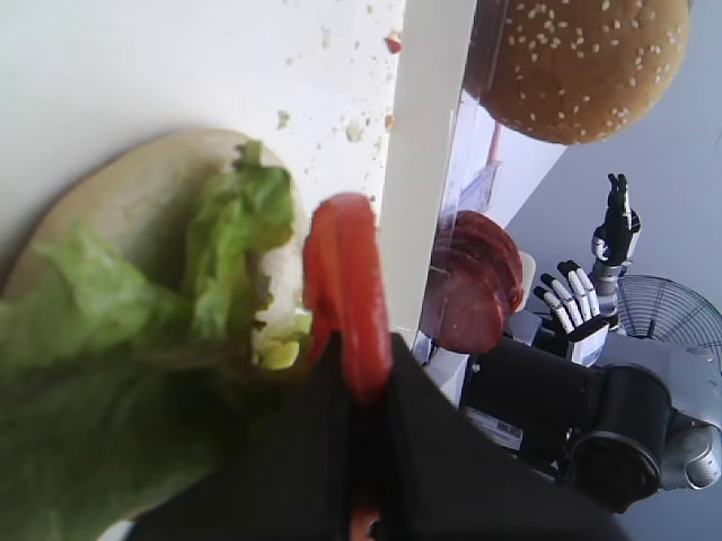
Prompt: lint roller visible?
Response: No

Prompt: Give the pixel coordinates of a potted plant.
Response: I can't spot any potted plant.

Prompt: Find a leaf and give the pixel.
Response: column 231, row 237

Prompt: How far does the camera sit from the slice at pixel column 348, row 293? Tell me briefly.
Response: That's 96 mm.

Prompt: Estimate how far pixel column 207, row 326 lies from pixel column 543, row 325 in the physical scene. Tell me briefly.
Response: My estimate is 1120 mm.

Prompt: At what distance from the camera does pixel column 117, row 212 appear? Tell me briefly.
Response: Roughly 95 mm from the viewpoint.

